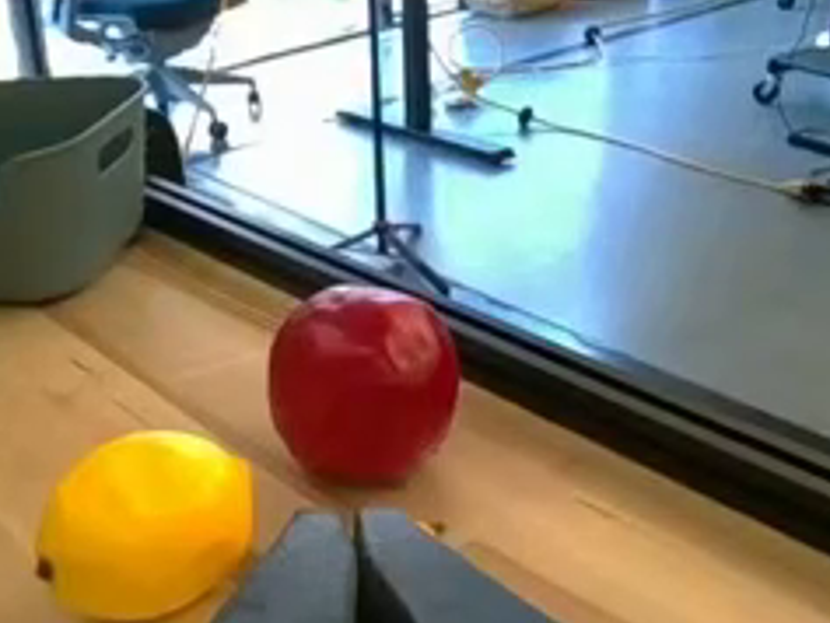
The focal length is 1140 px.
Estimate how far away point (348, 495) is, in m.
0.39
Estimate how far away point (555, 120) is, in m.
3.67
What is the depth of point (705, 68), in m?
4.03
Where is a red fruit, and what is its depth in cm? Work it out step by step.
Position in the image: (365, 379)
Edge pixels: (364, 288), (364, 481)
Size in pixels = 481 - 288 = 193 px
Physical size: about 6.5 cm
Distance = focal length * physical size / size in pixels = 1140 * 6.5 / 193 = 38.4 cm
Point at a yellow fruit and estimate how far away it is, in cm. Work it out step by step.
Position in the image: (148, 516)
Edge pixels: (43, 525), (250, 525)
Size in pixels = 250 - 43 = 207 px
Physical size: about 5.9 cm
Distance = focal length * physical size / size in pixels = 1140 * 5.9 / 207 = 32.5 cm
